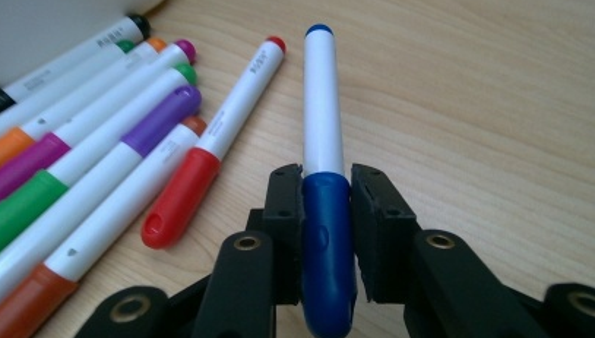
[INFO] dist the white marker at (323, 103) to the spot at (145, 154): 8.9 cm
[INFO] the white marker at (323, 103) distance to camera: 13.7 cm
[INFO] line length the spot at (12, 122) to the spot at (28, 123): 1.1 cm
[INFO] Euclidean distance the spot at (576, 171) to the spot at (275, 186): 15.9 cm
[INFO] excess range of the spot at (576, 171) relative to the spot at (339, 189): 5.9 cm
